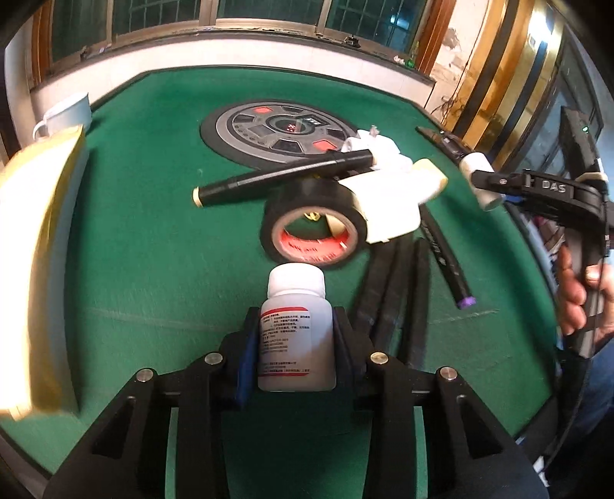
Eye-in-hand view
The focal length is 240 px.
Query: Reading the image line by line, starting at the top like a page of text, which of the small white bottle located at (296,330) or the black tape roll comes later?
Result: The small white bottle.
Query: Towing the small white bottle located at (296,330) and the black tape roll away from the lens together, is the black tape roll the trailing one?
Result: No.
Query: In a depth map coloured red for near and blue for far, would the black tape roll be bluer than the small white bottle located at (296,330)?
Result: Yes.
